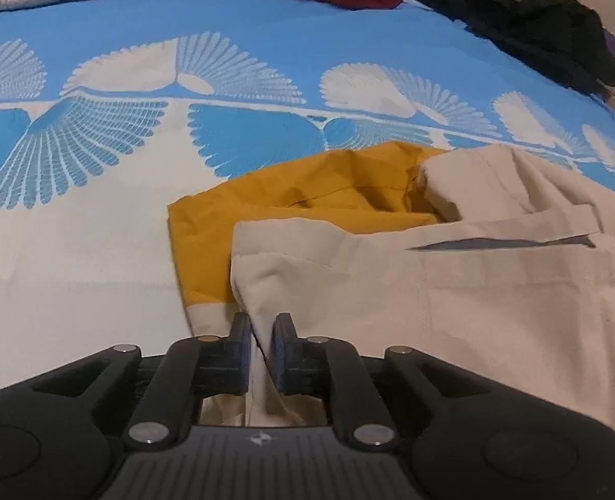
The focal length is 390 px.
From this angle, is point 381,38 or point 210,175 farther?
point 381,38

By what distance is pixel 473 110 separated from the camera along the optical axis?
52.1 cm

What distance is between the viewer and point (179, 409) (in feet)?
0.220

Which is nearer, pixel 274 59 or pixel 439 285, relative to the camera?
pixel 439 285

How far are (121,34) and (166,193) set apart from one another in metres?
0.330

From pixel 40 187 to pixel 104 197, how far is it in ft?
0.194

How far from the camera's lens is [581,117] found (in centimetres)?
70.4

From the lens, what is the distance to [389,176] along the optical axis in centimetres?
29.6

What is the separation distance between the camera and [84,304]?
20.8cm

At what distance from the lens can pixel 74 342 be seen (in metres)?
0.193

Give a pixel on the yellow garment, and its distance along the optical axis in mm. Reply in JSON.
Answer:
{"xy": [300, 188], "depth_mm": 270}

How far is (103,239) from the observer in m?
0.239

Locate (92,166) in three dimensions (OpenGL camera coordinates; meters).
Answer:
(-0.175, 0.067, -0.274)

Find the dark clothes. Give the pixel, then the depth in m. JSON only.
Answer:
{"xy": [531, 22], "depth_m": 0.851}

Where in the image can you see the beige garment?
[480, 312]

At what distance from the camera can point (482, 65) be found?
0.663 metres

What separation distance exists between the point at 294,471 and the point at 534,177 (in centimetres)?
33.2

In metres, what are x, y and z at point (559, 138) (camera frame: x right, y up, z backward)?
(0.465, 0.191, -0.566)

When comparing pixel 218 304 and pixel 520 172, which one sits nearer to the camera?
pixel 218 304

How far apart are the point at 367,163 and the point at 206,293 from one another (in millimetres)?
159
